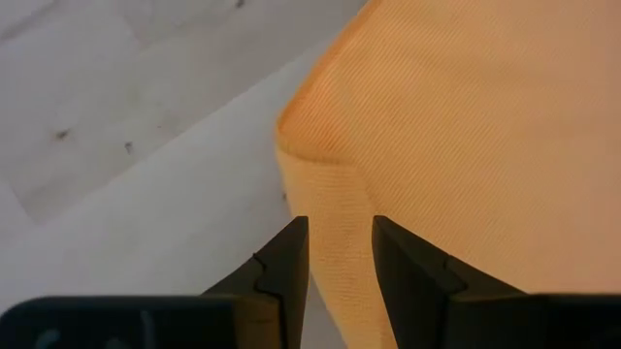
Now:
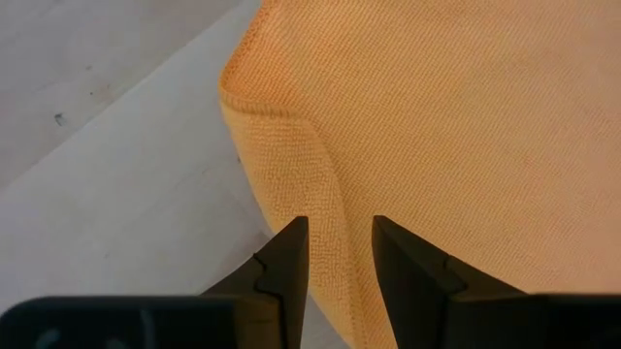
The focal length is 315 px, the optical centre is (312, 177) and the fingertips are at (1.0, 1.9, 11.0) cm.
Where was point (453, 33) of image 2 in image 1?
[497, 95]
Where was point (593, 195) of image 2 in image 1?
out of view
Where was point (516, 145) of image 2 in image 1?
[545, 193]
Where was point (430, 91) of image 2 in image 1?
[470, 146]
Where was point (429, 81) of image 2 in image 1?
[469, 137]
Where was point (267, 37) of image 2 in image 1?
[321, 89]
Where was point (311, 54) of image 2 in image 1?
[360, 107]
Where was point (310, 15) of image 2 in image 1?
[364, 72]
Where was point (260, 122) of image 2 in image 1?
[308, 162]
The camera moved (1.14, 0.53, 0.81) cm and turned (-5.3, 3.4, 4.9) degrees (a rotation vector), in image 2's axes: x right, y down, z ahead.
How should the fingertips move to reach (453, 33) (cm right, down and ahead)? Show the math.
Same point in image 1: (497, 95)
Lens distortion: small
With the camera's turn undone = (497, 95) rotated by (5.3, -3.4, -4.9) degrees = (469, 51)
Shift in y = 51 - 33 = 18 px
Pixels from centre = 51 - 177 = -126 px
Depth = (focal length · move down - pixels from centre · move ahead) / shift = (315 · 0.53 - (-126) · 0.81) / 18 = (166.95 - (-102.06)) / 18 = 269.01 / 18 = 14.9 cm
Right of the camera = (x - centre x) · depth / focal length = (453 - 312) · 14.9 / 315 = 6.7 cm
Down from the camera = (y - centre y) · depth / focal length = (33 - 177) · 14.9 / 315 = -6.8 cm
Offset = (right, down, depth) - fingertips = (6.7, -6.8, 14.9) - (1.0, 1.9, 11.0) = (5.7, -8.7, 3.9) cm
Would closing now pinch that exact spot? no
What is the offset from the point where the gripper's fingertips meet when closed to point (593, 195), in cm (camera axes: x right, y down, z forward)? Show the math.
Same point in image 1: out of view, so can't triangulate
Estimated depth ≈ 15.8 cm
Right of the camera ≈ 14.3 cm
Down from the camera ≈ 0.9 cm
Offset = (right, down, depth) - fingertips = (14.3, 0.9, 15.8) - (1.0, 1.9, 11.0) = (13.3, -1.0, 4.8) cm
Would closing now pinch that exact spot? no
